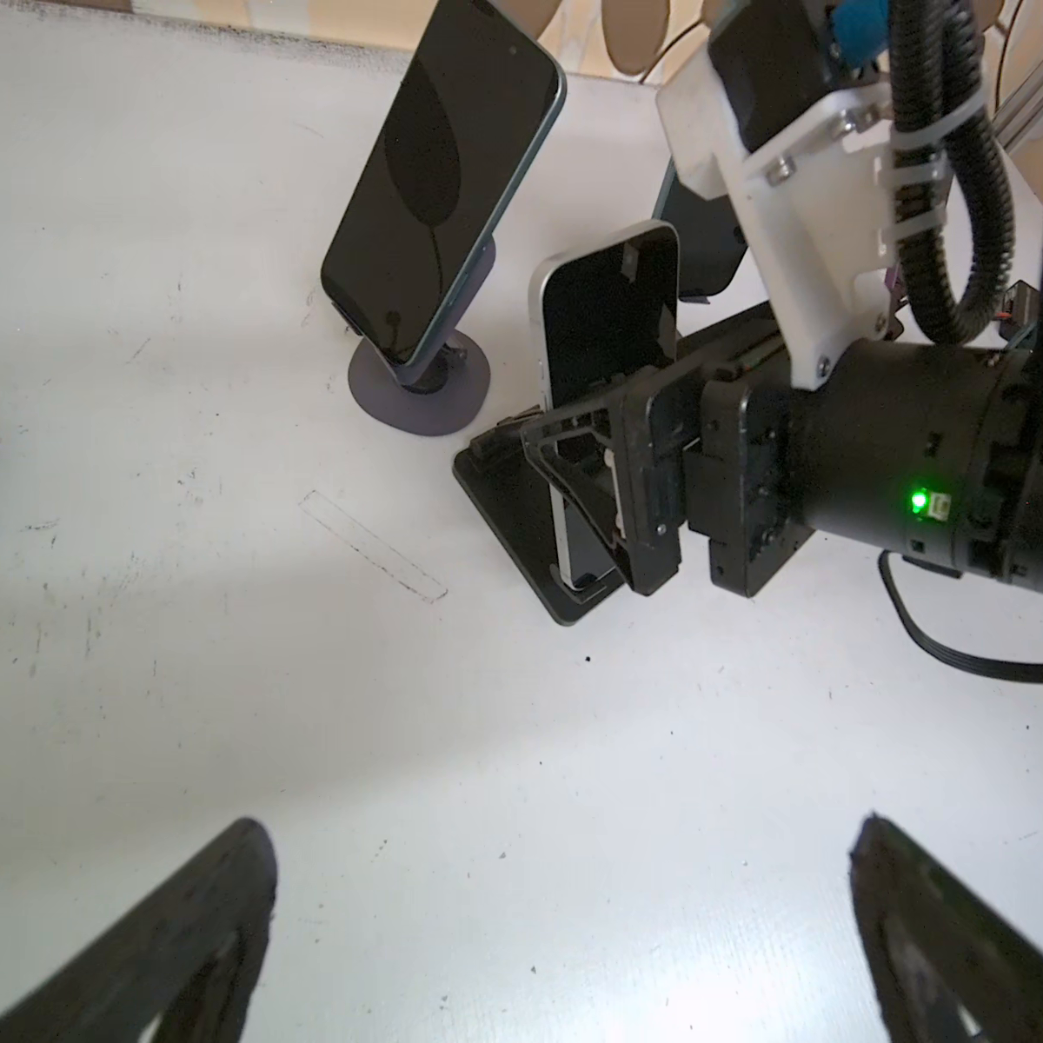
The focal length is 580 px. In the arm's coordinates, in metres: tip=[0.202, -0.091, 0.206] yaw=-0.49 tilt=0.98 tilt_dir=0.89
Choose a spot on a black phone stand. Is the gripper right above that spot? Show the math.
Black phone stand: at (508, 506)
Where the gripper would land: (442, 854)
Gap right in the picture ≈ 0.021 m
Gap up in the picture ≈ 0.167 m
Picture right, in the arm's axes = (cos(yaw), sin(yaw)) = (cos(-0.49), sin(-0.49)) = (0.882, -0.471)
Picture up, in the arm's axes = (-sin(yaw), cos(yaw)) = (0.471, 0.882)
Move = gap right × picture right + gap up × picture up = 0.021 × (0.882, -0.471) + 0.167 × (0.471, 0.882) = (0.097, 0.137) m
Target = tip + move = (0.202, -0.091) + (0.097, 0.137) = (0.299, 0.046) m
Length of the move = √(0.097² + 0.137²) = 0.168 m
Lined up (within 0.02 m)? 0.168 ≥ 0.02, so no
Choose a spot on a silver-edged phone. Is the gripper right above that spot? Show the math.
Silver-edged phone: at (604, 306)
Where the gripper would land: (442, 854)
Gap right in the picture ≈ 0.030 m
Gap up in the picture ≈ 0.168 m
Picture right, in the arm's axes = (cos(yaw), sin(yaw)) = (cos(-0.49), sin(-0.49)) = (0.882, -0.471)
Picture up, in the arm's axes = (-sin(yaw), cos(yaw)) = (0.471, 0.882)
Move = gap right × picture right + gap up × picture up = 0.030 × (0.882, -0.471) + 0.168 × (0.471, 0.882) = (0.106, 0.134) m
Target = tip + move = (0.202, -0.091) + (0.106, 0.134) = (0.308, 0.043) m
Length of the move = √(0.106² + 0.134²) = 0.171 m
Lined up (within 0.02 m)? 0.171 ≥ 0.02, so no
